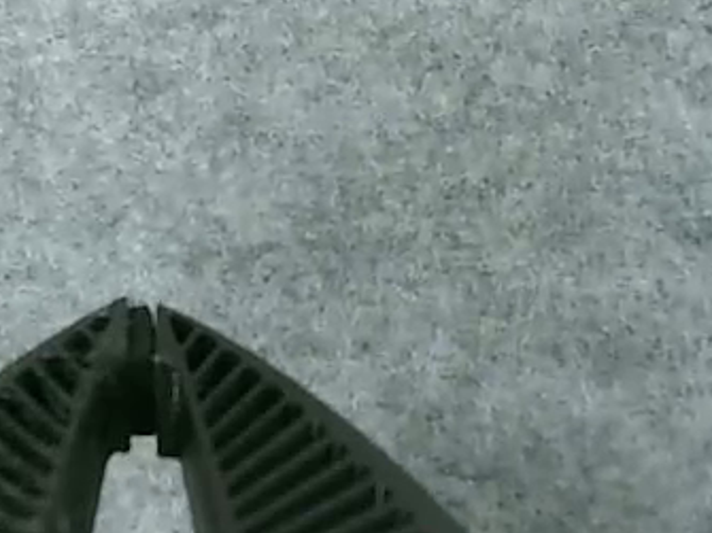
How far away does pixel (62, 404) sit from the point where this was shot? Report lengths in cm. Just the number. 10.9
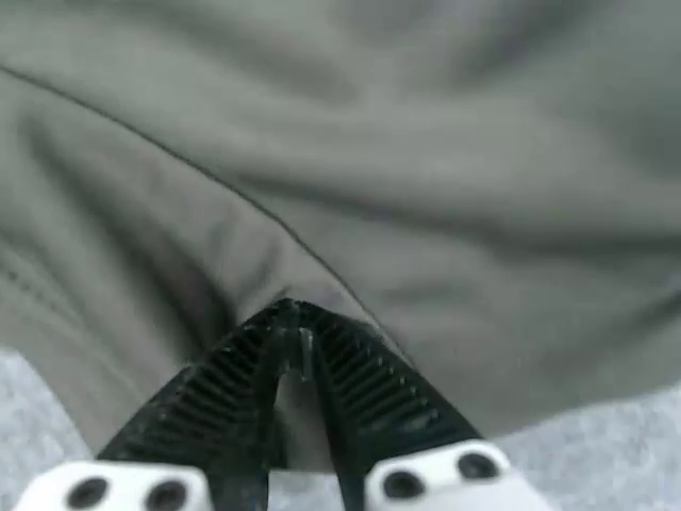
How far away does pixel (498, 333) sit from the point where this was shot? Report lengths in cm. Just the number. 13.1
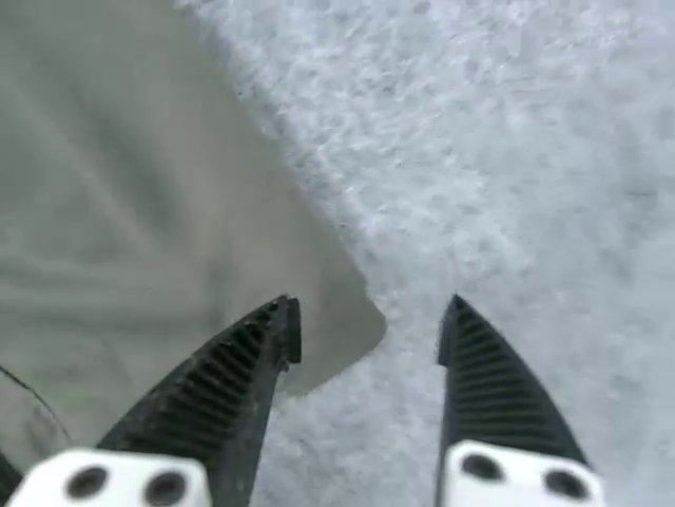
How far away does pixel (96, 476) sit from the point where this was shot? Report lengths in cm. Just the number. 7.4
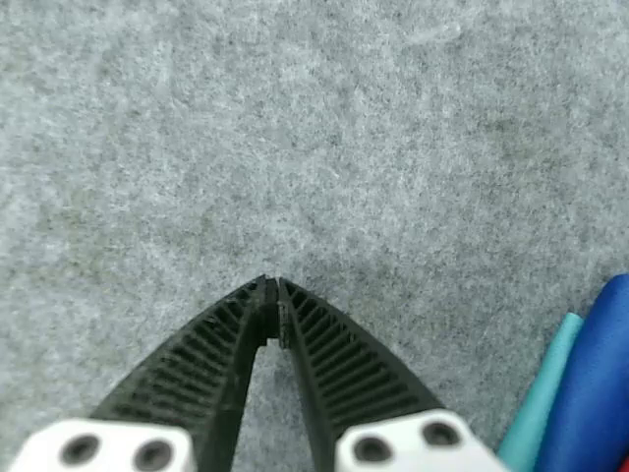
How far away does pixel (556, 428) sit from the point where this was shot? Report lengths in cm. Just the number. 13.2
